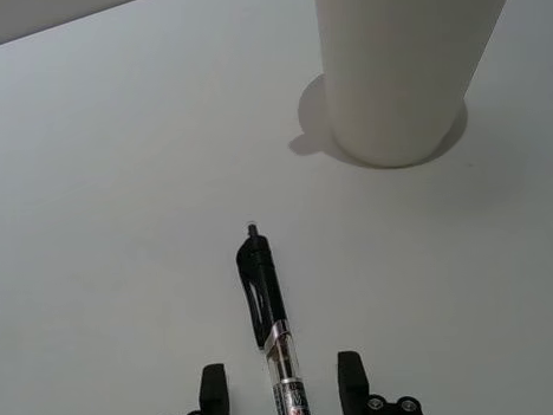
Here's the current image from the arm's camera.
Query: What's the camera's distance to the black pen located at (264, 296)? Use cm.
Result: It's 18.9 cm away.
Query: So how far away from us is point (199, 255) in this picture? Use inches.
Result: Maybe 8.2 in.
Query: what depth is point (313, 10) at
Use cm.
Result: Its depth is about 33.0 cm.
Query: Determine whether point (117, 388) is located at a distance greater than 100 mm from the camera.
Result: yes
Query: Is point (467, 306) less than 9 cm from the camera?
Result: no
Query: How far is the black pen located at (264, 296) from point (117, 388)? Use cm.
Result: The distance is about 6.7 cm.
